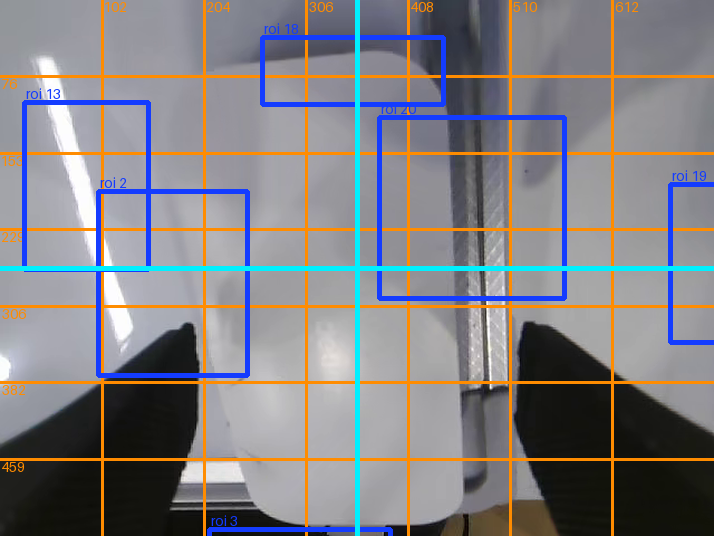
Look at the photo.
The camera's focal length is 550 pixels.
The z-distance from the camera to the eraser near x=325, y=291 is 130 millimeters.
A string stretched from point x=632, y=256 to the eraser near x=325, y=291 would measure 96 millimeters.
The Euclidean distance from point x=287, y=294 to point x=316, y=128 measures 40 millimeters.
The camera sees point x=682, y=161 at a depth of 152 millimeters.
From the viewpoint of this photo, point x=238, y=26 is 140 millimeters away.
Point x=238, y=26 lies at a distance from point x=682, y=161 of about 124 millimeters.
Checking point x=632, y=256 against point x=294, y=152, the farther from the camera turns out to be point x=632, y=256.
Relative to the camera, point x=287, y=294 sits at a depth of 131 millimeters.
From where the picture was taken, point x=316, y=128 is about 120 millimeters away.
